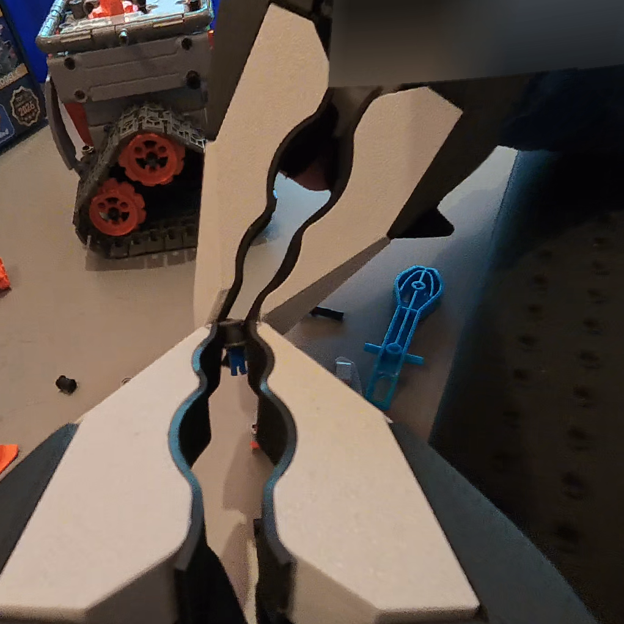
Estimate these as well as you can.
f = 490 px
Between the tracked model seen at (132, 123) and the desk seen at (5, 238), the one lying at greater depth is the desk.
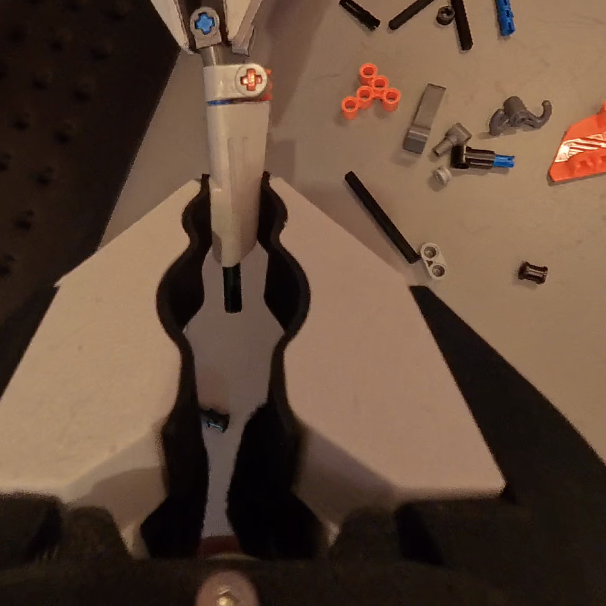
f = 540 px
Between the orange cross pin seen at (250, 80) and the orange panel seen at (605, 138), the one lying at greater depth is the orange panel.
